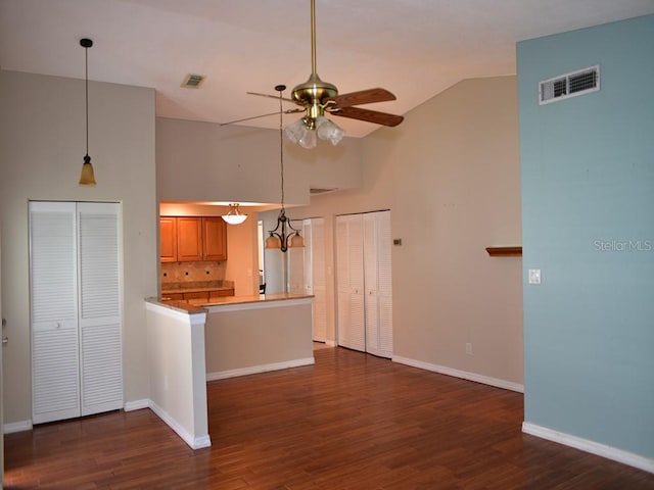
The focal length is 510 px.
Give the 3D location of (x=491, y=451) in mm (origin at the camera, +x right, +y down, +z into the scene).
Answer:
(1252, 1580, 3865)

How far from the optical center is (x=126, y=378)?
5.06 meters

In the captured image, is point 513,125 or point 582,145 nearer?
point 582,145

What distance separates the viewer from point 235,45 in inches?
172

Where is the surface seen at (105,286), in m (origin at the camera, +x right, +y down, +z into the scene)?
(-2.19, 0.41, 5.02)

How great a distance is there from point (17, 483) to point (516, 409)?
4162 millimetres

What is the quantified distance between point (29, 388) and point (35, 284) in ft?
3.11

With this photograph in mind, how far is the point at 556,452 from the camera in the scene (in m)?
3.82

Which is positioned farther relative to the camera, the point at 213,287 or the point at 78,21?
the point at 213,287

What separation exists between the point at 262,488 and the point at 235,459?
524 millimetres

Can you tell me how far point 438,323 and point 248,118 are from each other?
3.35m

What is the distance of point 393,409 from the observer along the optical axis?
490 cm

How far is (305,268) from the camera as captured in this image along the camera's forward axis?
348 inches

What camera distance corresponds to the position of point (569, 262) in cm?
393

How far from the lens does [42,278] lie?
15.5 ft

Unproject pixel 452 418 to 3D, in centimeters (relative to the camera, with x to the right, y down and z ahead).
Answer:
(115, 159, 464)

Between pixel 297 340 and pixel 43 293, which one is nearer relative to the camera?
pixel 43 293

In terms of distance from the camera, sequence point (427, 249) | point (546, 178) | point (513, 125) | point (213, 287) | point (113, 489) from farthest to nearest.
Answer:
point (213, 287) → point (427, 249) → point (513, 125) → point (546, 178) → point (113, 489)

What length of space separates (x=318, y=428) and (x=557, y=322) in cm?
220

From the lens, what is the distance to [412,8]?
3.60 meters

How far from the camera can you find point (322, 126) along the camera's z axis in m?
2.68

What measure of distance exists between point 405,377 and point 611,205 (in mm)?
3308

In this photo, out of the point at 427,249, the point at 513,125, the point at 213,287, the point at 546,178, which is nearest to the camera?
the point at 546,178
